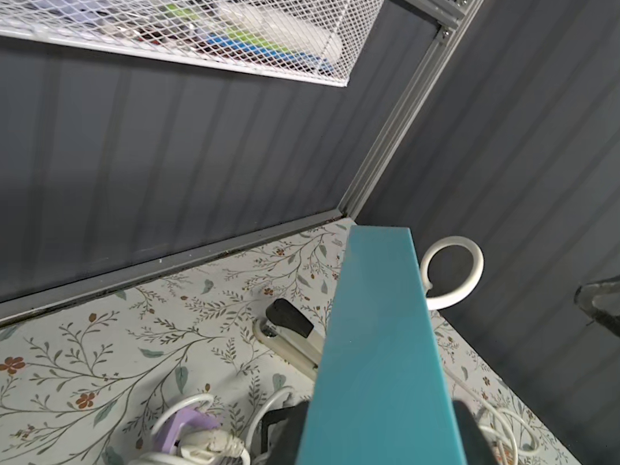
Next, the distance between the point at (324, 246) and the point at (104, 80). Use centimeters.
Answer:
~46.8 cm.
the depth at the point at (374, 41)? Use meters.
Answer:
~0.580 m.
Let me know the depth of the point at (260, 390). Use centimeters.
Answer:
~52.2 cm.
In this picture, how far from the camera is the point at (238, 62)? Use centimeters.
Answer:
~29.3 cm.
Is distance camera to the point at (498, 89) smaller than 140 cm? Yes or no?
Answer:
Yes.
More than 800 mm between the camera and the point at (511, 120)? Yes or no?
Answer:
No.
